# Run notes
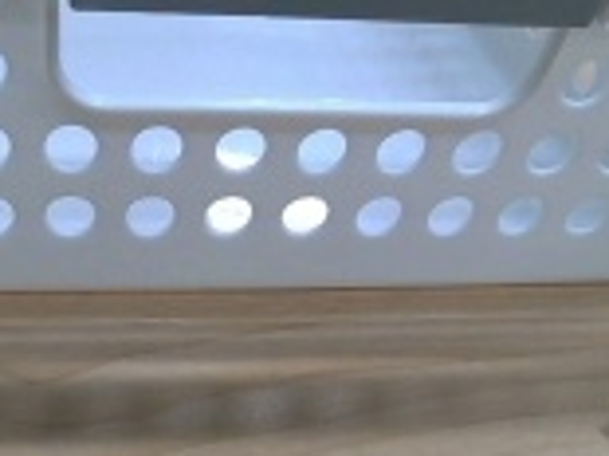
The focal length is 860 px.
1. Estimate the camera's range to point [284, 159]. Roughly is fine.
Roughly 16 centimetres.
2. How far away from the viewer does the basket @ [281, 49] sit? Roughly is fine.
Roughly 27 centimetres.
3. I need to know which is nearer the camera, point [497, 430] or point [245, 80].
Point [497, 430].
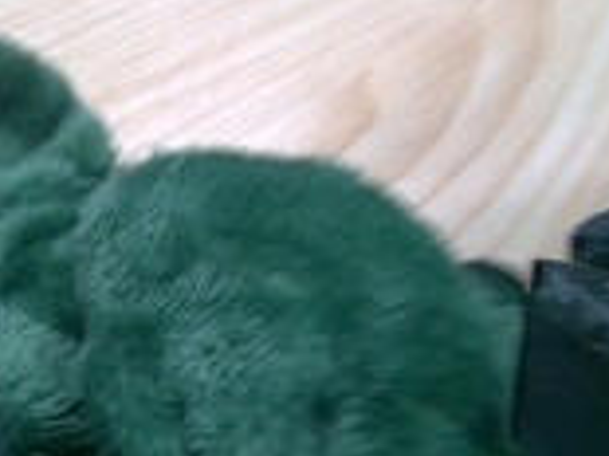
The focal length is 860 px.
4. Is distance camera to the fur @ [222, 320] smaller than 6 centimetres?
No.
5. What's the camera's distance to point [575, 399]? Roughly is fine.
Roughly 9 centimetres.
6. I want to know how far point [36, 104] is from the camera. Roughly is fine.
Roughly 18 centimetres.
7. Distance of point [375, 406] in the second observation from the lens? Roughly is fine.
Roughly 11 centimetres.
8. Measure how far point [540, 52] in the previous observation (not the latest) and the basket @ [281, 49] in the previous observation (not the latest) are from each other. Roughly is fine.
Roughly 12 centimetres.
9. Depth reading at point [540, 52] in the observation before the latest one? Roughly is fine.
Roughly 16 centimetres.
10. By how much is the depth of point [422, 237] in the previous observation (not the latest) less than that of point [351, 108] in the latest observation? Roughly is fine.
5 centimetres.
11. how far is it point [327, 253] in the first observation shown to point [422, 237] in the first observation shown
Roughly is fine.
Roughly 2 centimetres.
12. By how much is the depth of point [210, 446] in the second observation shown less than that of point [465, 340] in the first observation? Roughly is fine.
5 centimetres.
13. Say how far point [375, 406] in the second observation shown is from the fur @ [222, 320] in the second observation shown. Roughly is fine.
Roughly 3 centimetres.
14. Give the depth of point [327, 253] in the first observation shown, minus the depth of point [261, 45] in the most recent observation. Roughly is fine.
-6 centimetres.
